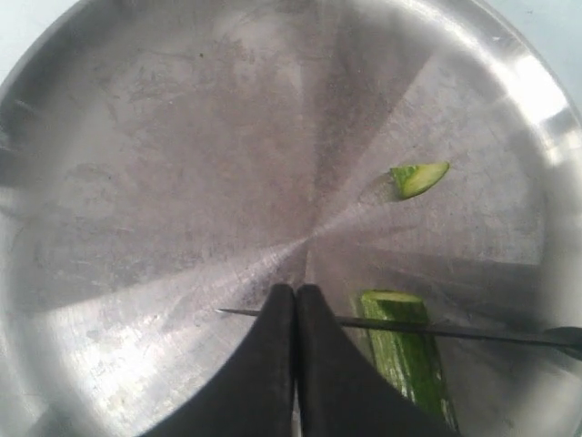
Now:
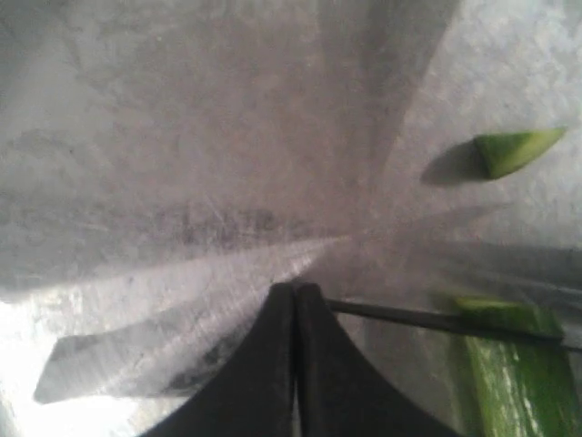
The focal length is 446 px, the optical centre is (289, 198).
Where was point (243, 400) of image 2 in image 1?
on the gripper
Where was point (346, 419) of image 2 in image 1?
on the gripper
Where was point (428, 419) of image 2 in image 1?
on the gripper
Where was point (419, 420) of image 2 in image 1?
on the gripper
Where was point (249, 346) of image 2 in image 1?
on the gripper
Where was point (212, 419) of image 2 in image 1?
on the gripper
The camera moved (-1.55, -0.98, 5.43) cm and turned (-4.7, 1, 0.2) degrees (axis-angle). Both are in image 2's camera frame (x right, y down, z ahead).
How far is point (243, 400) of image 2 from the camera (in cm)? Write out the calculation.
In image 1: it moves with the camera, so can't triangulate
Estimated depth ≈ 6.8 cm
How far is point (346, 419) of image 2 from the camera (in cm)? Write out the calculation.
In image 1: it moves with the camera, so can't triangulate
Estimated depth ≈ 6.3 cm
